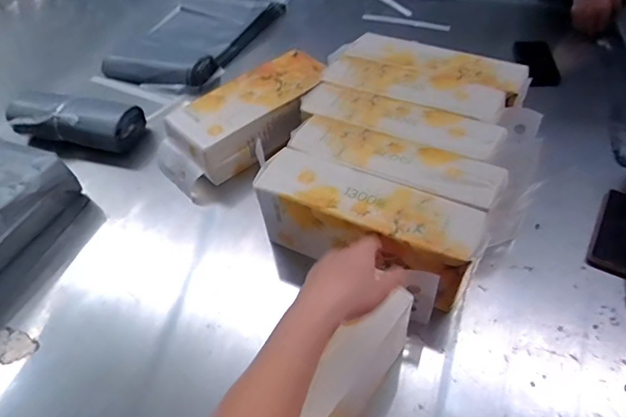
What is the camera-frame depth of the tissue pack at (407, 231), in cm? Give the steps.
Edges: (252, 183), (472, 270)
Actual size across the view ≈ 33.5 cm
Apparent size = √((472 − 252)² + (270 − 183)²) = 237 px
Focal length ≈ 450 px
Depth = focal length × actual size ÷ apparent size = 450 × 33.5 ÷ 237 = 63.6 cm
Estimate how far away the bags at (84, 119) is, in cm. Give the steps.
Edges: (6, 107), (144, 133)
Actual size across the view ≈ 27.5 cm
Apparent size = √((144 − 6)² + (133 − 107)²) = 140 px
Depth = focal length × actual size ÷ apparent size = 450 × 27.5 ÷ 140 = 88.4 cm
